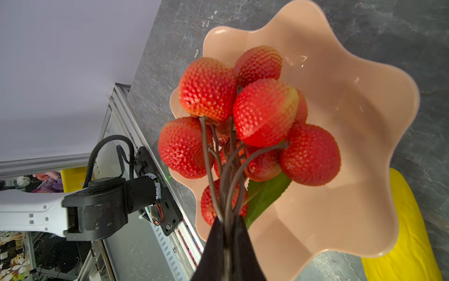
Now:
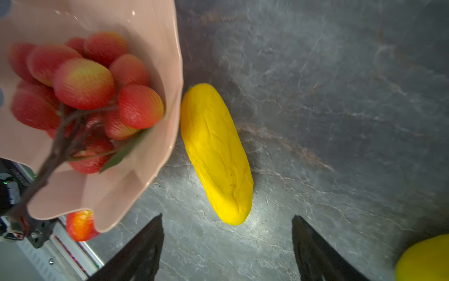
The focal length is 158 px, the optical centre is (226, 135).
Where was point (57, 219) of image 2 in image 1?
[183, 220]
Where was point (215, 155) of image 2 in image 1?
[412, 260]
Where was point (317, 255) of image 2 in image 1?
on the gripper
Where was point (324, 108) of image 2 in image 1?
out of view
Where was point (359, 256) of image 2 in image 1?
out of view
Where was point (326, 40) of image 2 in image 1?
out of view
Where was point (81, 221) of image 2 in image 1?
hidden
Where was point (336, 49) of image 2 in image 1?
out of view
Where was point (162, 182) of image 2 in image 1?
hidden
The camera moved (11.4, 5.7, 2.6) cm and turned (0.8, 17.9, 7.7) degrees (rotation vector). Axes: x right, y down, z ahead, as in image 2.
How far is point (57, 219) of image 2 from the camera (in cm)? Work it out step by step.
In image 1: (183, 220)
Lens distortion: small, but non-square pixels can throw off triangulation
Depth ≈ 25.6 cm
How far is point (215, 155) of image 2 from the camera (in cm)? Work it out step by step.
In image 1: (412, 260)
Lens distortion: small, but non-square pixels can throw off triangulation
Depth ≈ 12.6 cm
